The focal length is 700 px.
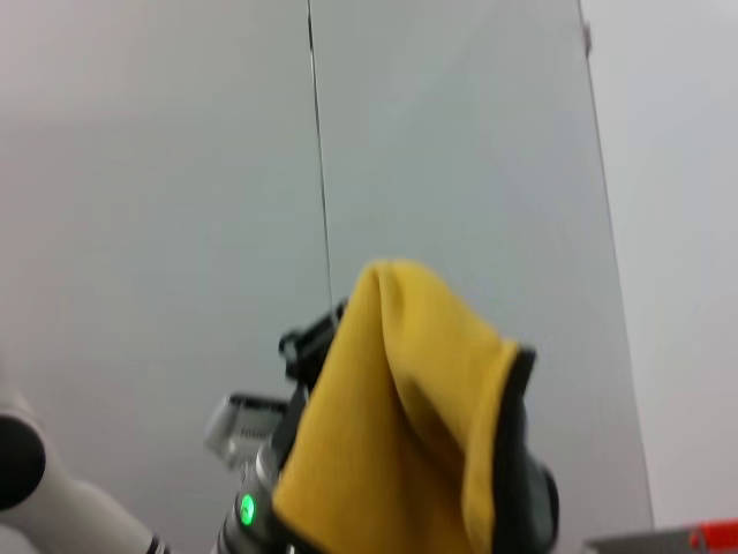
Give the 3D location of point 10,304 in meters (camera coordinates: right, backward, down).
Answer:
(-0.384, -0.741, 0.026)

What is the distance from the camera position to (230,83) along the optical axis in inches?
33.74

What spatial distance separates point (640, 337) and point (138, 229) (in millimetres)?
618

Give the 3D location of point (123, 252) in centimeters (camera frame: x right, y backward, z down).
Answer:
(-28.1, -78.1, -3.0)

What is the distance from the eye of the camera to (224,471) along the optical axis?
75.5 centimetres

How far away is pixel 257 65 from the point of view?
0.87m

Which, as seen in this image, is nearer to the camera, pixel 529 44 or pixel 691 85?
pixel 691 85

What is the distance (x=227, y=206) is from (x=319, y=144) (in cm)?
13.9

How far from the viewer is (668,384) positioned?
2.737ft

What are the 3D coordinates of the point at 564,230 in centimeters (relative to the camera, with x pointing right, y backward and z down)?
(24.5, -91.3, -6.4)

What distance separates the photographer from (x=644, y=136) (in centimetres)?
87.3

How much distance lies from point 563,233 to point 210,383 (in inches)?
18.96

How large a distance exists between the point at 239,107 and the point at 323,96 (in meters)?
0.11

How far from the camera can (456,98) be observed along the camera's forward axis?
3.024 ft

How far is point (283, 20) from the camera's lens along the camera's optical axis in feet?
2.93

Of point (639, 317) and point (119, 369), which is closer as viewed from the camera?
point (119, 369)

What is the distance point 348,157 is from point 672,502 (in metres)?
0.56

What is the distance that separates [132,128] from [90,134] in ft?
0.15

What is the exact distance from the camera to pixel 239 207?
82.3cm

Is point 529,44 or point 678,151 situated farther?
point 529,44

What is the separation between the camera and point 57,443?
0.72 meters
